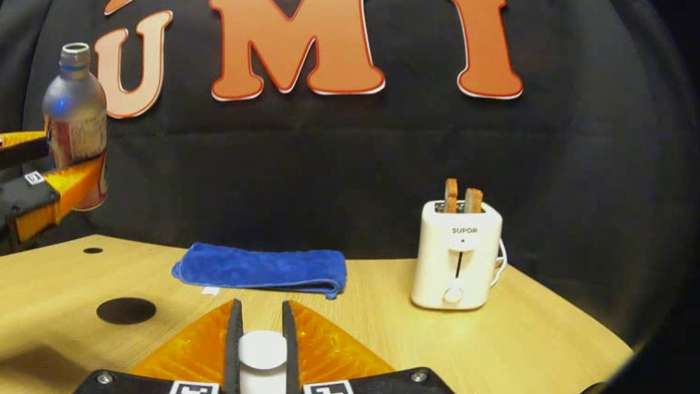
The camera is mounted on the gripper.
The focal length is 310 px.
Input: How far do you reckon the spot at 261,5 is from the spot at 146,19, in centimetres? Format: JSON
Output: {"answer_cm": 34.7}
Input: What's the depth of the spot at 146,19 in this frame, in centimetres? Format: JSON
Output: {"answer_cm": 51.2}
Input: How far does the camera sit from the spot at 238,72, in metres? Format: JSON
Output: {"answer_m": 0.548}
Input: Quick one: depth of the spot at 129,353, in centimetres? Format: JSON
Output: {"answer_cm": 24.6}
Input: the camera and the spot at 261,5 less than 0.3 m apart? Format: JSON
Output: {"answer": false}
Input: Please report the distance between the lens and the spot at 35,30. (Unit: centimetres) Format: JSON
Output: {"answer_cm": 45.5}
